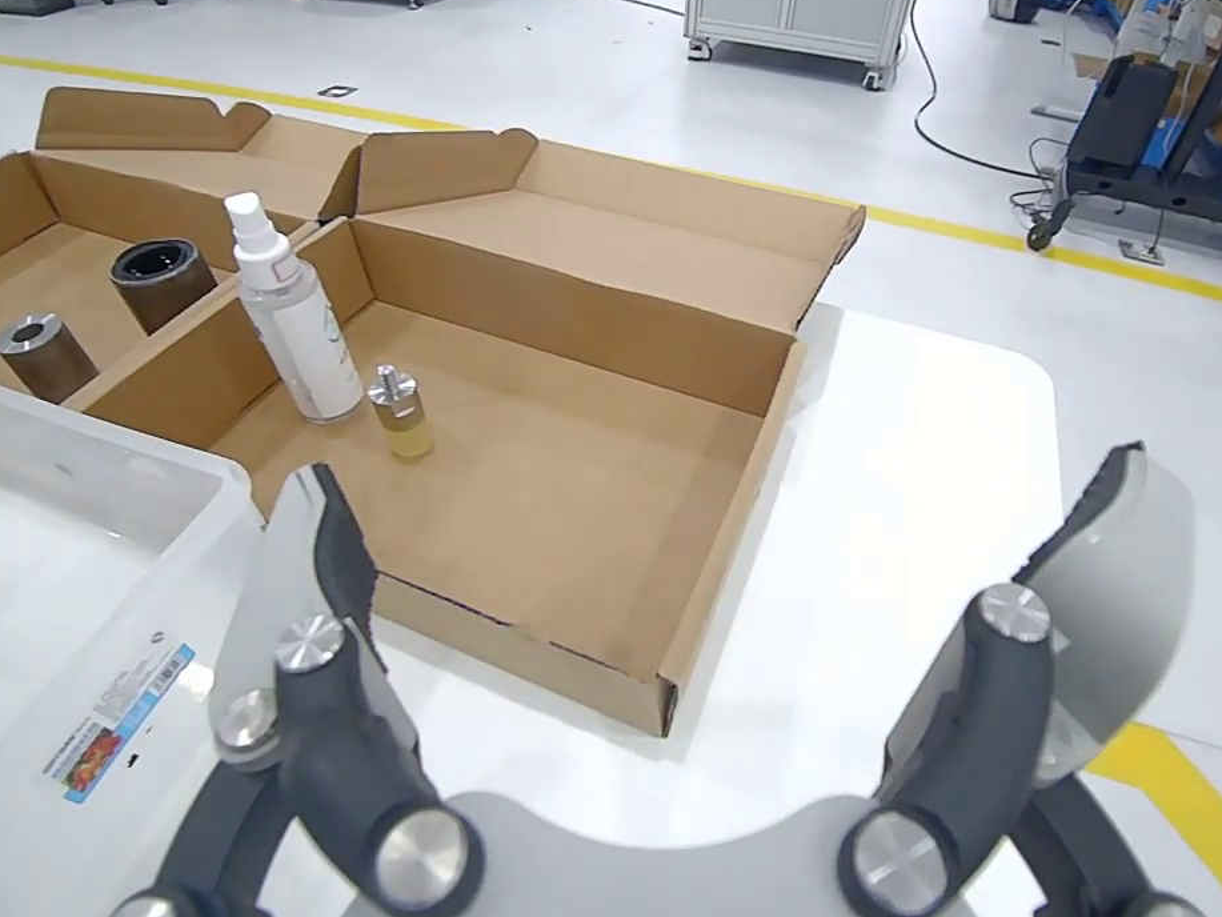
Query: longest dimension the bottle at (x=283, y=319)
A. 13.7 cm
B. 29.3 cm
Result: A.
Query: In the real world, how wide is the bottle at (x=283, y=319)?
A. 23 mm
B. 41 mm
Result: B.
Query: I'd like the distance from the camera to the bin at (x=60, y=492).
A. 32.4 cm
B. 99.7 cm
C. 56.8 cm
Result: A.
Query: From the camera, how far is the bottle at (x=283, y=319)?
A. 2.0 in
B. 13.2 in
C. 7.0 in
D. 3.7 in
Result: B.
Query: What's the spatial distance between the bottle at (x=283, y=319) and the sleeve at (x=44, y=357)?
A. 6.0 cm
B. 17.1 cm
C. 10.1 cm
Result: B.
